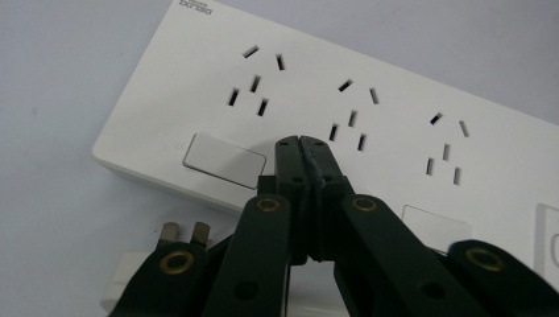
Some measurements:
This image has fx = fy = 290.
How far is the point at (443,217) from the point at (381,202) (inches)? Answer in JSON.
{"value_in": 2.3}
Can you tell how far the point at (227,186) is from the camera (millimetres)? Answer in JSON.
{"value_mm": 109}
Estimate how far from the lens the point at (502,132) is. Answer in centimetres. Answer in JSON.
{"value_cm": 13.1}
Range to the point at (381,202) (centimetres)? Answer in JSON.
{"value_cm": 7.5}
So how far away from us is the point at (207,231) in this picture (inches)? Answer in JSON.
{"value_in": 4.4}
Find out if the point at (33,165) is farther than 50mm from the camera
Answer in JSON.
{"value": true}
